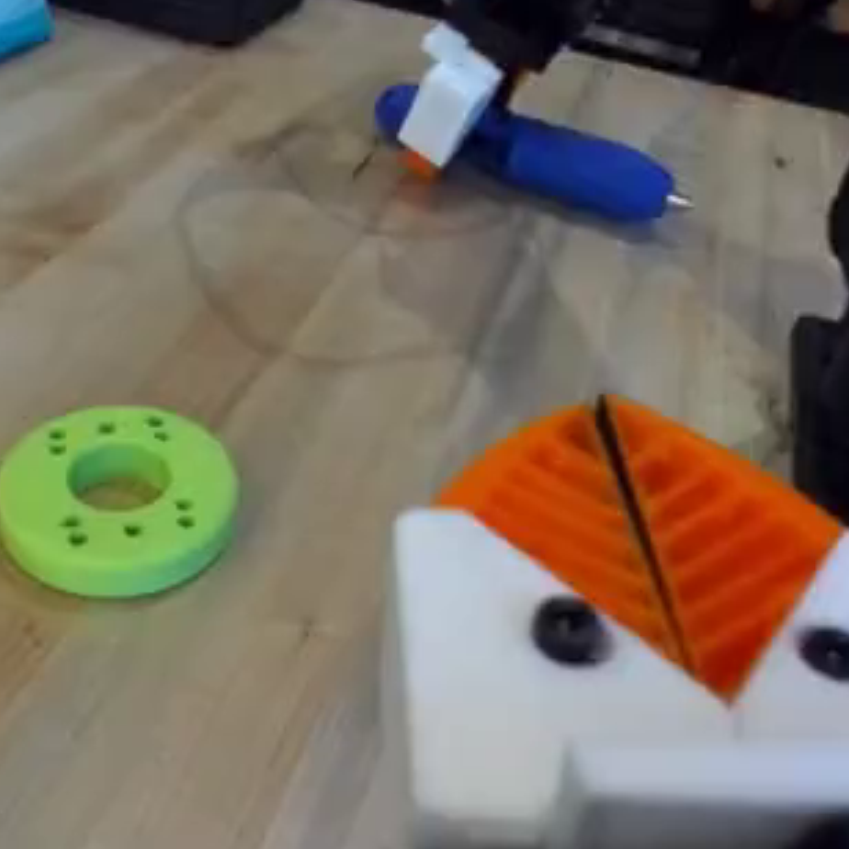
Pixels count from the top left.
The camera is 28.2 centimetres above the table.
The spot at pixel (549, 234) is 0.0 centimetres above the table.
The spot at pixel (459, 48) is 9.5 centimetres above the table.
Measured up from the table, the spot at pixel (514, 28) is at 11.1 centimetres.
